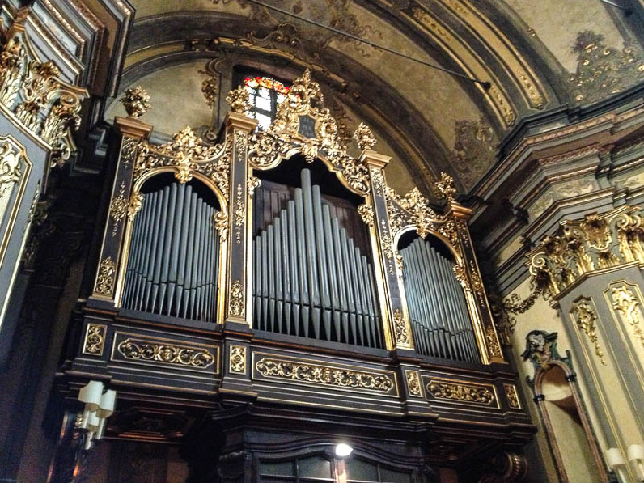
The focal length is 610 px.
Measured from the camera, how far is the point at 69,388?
4738 millimetres

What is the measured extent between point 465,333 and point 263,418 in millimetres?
2776

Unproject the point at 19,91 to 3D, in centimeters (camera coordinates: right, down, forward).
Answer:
(-239, -118, 486)

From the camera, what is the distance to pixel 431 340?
672cm

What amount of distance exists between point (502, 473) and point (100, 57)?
5841 mm

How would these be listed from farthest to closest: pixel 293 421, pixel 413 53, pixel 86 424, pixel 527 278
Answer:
pixel 413 53, pixel 527 278, pixel 293 421, pixel 86 424

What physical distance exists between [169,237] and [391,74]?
5.11 metres

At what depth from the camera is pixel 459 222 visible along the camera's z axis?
7.97 m

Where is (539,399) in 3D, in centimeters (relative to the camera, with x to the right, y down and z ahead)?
(244, 177, 689)

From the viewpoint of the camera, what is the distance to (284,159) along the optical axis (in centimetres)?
731

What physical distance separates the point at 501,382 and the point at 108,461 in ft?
13.3

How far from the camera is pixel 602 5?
758 centimetres

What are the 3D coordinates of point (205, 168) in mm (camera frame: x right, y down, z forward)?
(-1278, -796, 6715)

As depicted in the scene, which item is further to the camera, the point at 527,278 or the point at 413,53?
the point at 413,53

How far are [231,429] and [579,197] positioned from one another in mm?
4496

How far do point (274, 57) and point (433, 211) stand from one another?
12.6ft

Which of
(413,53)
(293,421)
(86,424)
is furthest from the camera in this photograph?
(413,53)

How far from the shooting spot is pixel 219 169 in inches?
268

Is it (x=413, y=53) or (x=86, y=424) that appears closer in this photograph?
(x=86, y=424)

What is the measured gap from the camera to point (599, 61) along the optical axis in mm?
7705

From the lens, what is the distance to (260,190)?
716cm

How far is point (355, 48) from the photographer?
380 inches

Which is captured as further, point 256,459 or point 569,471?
point 569,471
